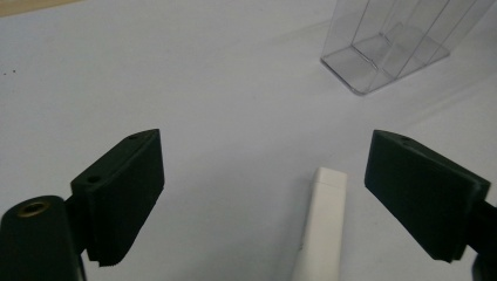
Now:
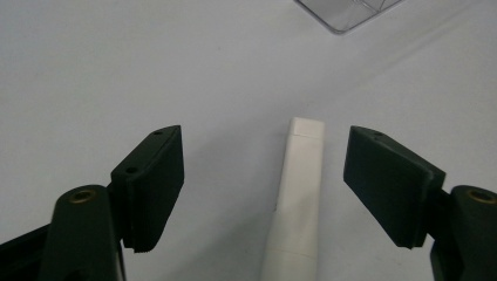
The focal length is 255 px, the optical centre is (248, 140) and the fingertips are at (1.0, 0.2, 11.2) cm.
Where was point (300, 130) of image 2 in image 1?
[325, 179]
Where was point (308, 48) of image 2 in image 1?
[333, 105]
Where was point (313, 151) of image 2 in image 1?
[337, 197]
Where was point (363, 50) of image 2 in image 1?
[381, 112]
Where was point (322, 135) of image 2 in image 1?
[345, 185]
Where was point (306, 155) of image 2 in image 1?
[331, 202]
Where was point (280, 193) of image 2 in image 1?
[306, 232]
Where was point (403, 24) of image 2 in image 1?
[418, 91]
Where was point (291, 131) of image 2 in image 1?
[317, 179]
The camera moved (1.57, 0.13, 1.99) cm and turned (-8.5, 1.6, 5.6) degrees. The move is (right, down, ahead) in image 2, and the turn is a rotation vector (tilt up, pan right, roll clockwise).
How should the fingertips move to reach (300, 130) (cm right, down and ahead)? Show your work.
In image 1: (325, 179)
Lens distortion: small
With the camera's turn undone = (325, 179) rotated by (8.5, -1.6, -5.6) degrees = (318, 134)
Disparity in x = 318 − 300 = 18 px
Pixels from centre = 318 − 248 = 70 px
Depth = (focal length × move right − pixels from centre × move ahead) ÷ disparity = (255 × 1.57 − 70 × 1.99) ÷ 18 = (400.35 − 139.3) ÷ 18 = 261.05 ÷ 18 = 14.5 cm
Right of the camera = (x − centre x) × depth ÷ focal length = (300 − 248) × 14.5 ÷ 255 = 3.0 cm
Down from the camera = (y − centre y) × depth ÷ focal length = (130 − 140) × 14.5 ÷ 255 = -0.6 cm
From the fingertips = (right, down, depth) − fingertips = (3.0, -0.6, 14.5) − (1.0, 0.2, 11.2) = (2.0, -0.8, 3.3) cm
Would closing now pinch that exact spot? no
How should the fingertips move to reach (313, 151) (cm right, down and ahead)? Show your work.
In image 1: (337, 197)
Lens distortion: small
With the camera's turn undone = (337, 197) rotated by (8.5, -1.6, -5.6) degrees = (331, 150)
Disparity in x = 331 − 313 = 18 px
Pixels from centre = 331 − 248 = 83 px
Depth = (focal length × move right − pixels from centre × move ahead) ÷ disparity = (255 × 1.57 − 83 × 1.99) ÷ 18 = (400.35 − 165.17) ÷ 18 = 235.18 ÷ 18 = 13.1 cm
Right of the camera = (x − centre x) × depth ÷ focal length = (313 − 248) × 13.1 ÷ 255 = 3.3 cm
Down from the camera = (y − centre y) × depth ÷ focal length = (151 − 140) × 13.1 ÷ 255 = 0.6 cm
From the fingertips = (right, down, depth) − fingertips = (3.3, 0.6, 13.1) − (1.0, 0.2, 11.2) = (2.3, 0.4, 1.9) cm
Would closing now pinch that exact spot? no
